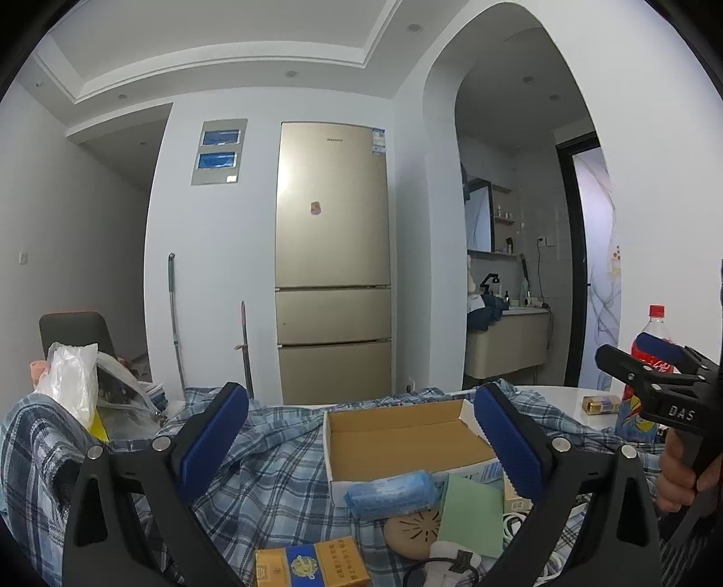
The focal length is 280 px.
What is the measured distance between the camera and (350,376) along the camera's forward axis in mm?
1246

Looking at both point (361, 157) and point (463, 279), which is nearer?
point (361, 157)

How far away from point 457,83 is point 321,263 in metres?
1.43

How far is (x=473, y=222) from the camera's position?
215.2cm

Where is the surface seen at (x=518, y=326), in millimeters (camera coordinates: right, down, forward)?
(995, 140, 1561)

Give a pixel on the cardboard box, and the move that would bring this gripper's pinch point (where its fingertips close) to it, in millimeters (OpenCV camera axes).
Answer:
[407, 447], offset (67, 173, 233)

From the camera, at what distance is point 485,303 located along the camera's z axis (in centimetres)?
151.7

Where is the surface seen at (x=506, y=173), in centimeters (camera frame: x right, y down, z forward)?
(129.2, -117.1, 203.9)

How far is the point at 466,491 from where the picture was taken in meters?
0.22

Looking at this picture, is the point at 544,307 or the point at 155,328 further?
the point at 544,307

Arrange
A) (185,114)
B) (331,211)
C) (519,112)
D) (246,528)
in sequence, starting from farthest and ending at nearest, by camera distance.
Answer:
1. (519,112)
2. (185,114)
3. (331,211)
4. (246,528)

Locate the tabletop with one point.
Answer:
(556, 397)

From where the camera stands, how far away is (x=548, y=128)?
5.098 feet

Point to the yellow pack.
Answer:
[312,567]

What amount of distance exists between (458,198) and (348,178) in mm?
666

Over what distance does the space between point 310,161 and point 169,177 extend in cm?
107.5

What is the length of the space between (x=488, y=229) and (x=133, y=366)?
151.18 inches

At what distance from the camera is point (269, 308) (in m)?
1.60

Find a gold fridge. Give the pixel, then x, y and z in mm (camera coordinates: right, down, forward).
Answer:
(333,262), at (-122, -185, 1198)

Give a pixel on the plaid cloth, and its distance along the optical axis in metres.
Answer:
[280, 470], 0.293 metres

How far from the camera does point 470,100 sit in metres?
1.48

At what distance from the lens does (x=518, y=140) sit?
1.87 meters

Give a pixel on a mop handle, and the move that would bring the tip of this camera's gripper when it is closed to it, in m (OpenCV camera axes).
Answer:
(171, 278), offset (-1.168, -0.194, 1.288)
